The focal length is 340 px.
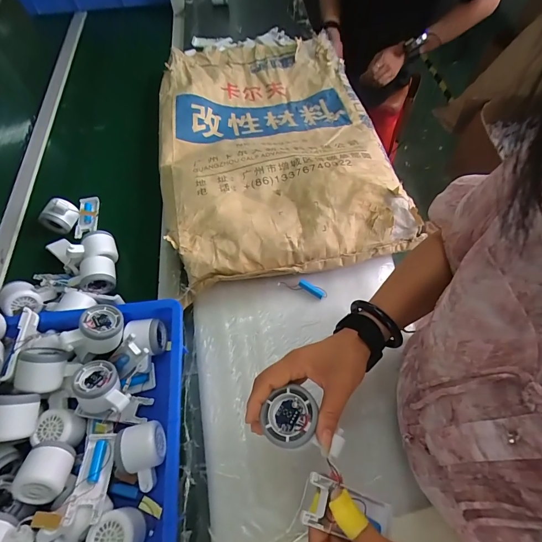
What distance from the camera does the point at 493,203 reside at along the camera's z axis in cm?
28.4

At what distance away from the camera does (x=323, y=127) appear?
2.600 ft

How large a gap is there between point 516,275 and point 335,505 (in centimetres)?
23.2

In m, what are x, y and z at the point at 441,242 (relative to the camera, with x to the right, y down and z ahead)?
(0.195, -0.033, 0.387)

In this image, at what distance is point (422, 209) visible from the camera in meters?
1.699

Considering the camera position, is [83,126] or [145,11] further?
[145,11]

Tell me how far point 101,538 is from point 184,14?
1395mm

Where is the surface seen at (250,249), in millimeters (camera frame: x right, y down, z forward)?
(-34, -36, 574)

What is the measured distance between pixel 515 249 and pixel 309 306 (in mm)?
377

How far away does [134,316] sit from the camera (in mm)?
540

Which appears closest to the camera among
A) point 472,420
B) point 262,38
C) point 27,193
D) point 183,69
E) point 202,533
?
point 472,420

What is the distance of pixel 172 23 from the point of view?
43.83 inches

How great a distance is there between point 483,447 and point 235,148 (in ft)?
2.104

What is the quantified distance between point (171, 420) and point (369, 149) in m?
0.608

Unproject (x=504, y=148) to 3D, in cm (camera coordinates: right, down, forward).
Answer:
(107.9, -56.7, 156.1)

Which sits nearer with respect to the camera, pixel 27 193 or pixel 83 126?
pixel 27 193

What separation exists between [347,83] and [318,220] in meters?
0.497

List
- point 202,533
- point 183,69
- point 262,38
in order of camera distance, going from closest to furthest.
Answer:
point 202,533, point 183,69, point 262,38

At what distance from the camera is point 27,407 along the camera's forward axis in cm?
44.3

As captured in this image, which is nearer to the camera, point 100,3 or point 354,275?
point 354,275

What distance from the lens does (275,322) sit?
22.86 inches

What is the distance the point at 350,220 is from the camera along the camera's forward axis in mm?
595

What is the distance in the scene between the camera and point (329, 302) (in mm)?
596
